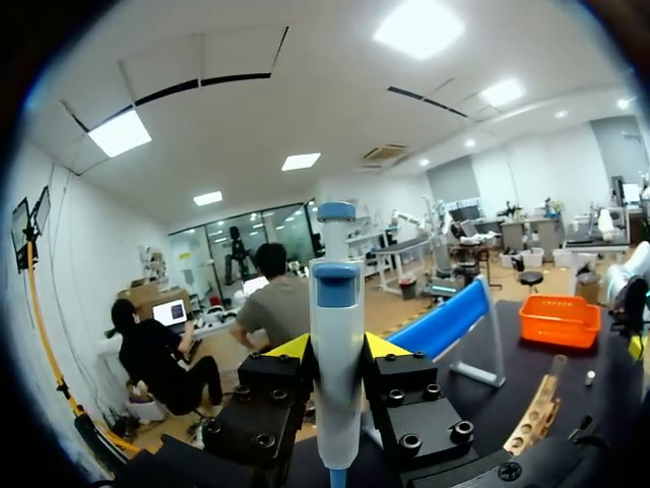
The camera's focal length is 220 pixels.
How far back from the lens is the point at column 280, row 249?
Around 130.5 centimetres.

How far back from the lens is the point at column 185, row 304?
Around 269.0 centimetres.

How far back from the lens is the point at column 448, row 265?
Around 274.6 centimetres.

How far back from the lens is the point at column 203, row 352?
Around 250.8 centimetres.

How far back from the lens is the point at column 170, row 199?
Around 312.0 centimetres.

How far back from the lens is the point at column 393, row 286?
Around 378.5 centimetres.

